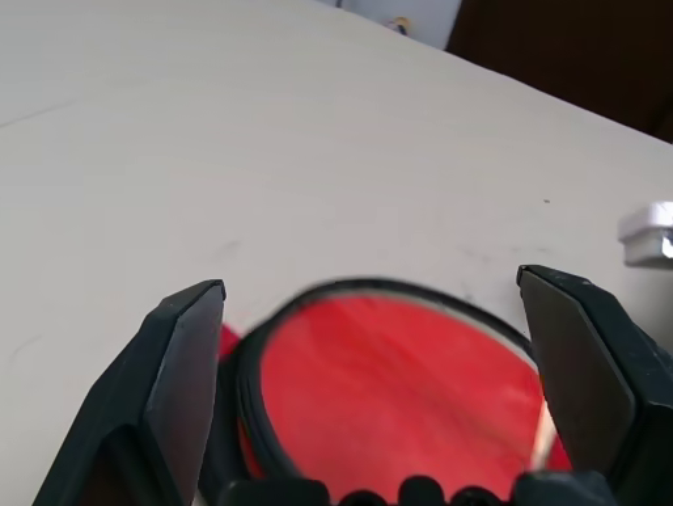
i need the depth for the point at x=155, y=369
(A) 86 mm
(B) 43 mm
(C) 170 mm

(A) 86 mm

Is the point at x=597, y=325 located more distant from the camera compared to the point at x=80, y=502?
(A) No
(B) Yes

(B) Yes

Which one is less deep in the scene, the point at x=591, y=480 or the point at x=204, y=504?
(A) the point at x=591, y=480
(B) the point at x=204, y=504

(A) the point at x=591, y=480

Report the depth value at the point at x=89, y=472.
(A) 69 mm
(B) 107 mm
(C) 44 mm

(A) 69 mm

Check whether the distance from the camera to the point at x=578, y=327 is below 200 mm.
(A) Yes
(B) No

(A) Yes

Q: distance between the point at x=80, y=502 and the point at x=89, y=472, in mm?

4 mm

